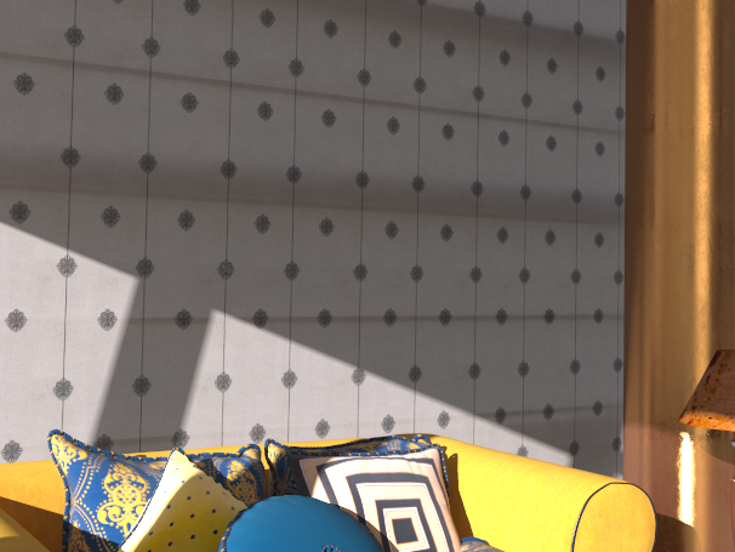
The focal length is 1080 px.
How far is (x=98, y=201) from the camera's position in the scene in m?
4.35

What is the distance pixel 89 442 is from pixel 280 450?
1493mm

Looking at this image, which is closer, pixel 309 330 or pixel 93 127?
pixel 93 127

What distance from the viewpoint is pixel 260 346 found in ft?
15.5

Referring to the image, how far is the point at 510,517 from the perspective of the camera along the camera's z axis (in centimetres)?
302

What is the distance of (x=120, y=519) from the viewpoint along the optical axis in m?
2.74

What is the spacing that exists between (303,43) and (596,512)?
2.74m

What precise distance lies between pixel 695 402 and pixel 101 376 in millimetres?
2348

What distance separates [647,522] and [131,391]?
2292 millimetres

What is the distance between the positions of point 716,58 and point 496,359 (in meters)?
2.17

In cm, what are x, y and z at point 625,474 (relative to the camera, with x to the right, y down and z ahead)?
(93, 72, 387)

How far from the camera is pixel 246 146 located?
15.3 ft

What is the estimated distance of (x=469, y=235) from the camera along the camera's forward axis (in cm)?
528

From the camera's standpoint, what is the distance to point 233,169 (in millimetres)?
4642

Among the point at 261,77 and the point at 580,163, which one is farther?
the point at 580,163

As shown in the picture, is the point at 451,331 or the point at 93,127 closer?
the point at 93,127

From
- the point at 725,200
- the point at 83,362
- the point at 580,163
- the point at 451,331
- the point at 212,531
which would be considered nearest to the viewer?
the point at 212,531

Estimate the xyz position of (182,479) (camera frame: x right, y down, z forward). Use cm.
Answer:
(-46, 51, 275)

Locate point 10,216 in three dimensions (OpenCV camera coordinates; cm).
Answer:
(-135, -23, 418)

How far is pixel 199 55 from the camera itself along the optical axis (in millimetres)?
4560

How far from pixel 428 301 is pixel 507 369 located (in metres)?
0.59

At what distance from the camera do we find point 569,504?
2852 millimetres

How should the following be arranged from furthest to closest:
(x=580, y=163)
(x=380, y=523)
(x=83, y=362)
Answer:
(x=580, y=163), (x=83, y=362), (x=380, y=523)
